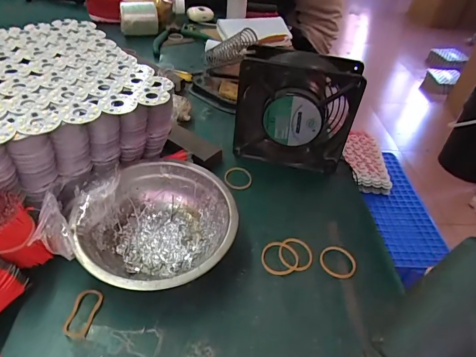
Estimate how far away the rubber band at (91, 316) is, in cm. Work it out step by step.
Edge pixels: (94, 289), (71, 338)
Real size ~ 3.9 cm
Apparent size = sqrt((94 - 71)**2 + (338 - 289)**2) = 54 px
Focal length ~ 350 px
Depth = focal length * real size / apparent size = 350 * 3.9 / 54 = 25.3 cm
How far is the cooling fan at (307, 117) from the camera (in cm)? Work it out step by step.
Edge pixels: (238, 82), (359, 104)
Real size ~ 13.4 cm
Apparent size = sqrt((359 - 238)**2 + (104 - 82)**2) = 123 px
Depth = focal length * real size / apparent size = 350 * 13.4 / 123 = 38.1 cm
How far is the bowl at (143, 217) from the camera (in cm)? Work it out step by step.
Edge pixels: (68, 223), (238, 223)
Real size ~ 14.3 cm
Apparent size = 238 - 68 = 170 px
Depth = focal length * real size / apparent size = 350 * 14.3 / 170 = 29.4 cm
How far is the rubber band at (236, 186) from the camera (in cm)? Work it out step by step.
Edge pixels: (223, 178), (252, 178)
Real size ~ 3.1 cm
Apparent size = 252 - 223 = 29 px
Depth = focal length * real size / apparent size = 350 * 3.1 / 29 = 37.4 cm
